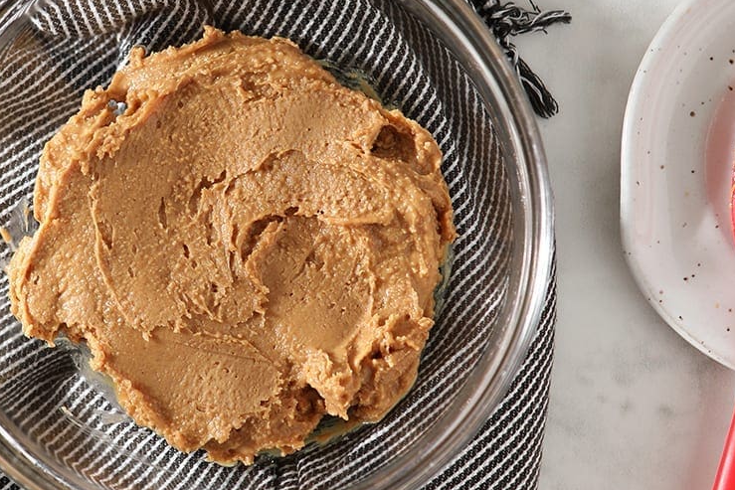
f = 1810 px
**What's the distance to the creamy peanut butter seen at x=239, y=244 from the camera position?
(1) 49.5 cm
(2) 24.7 cm**
(1) 49.5 cm

**From the camera, how far is pixel x=506, y=320?
(1) 27.8 cm
(2) 52.4 cm
(3) 99.0 cm**
(2) 52.4 cm

**Check: the large glass bowl seen at x=73, y=57 nearer than 30 cm to camera?
(1) Yes
(2) No**
(2) No

**Checking: how far is pixel x=165, y=260 from my camera right now?
(1) 49.8 cm
(2) 99.6 cm**
(1) 49.8 cm

